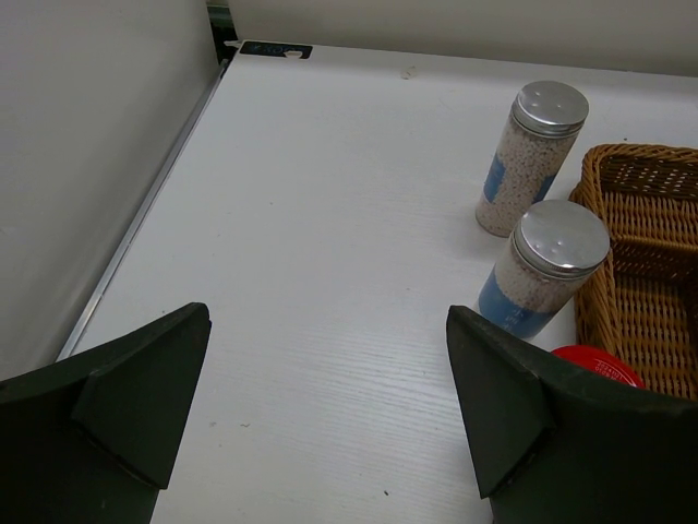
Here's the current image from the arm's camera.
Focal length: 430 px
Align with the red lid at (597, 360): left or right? right
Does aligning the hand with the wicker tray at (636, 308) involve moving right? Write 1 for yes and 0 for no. 1
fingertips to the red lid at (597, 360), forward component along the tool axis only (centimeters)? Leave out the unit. 3.2
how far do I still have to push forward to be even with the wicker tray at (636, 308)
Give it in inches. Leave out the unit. 5.6
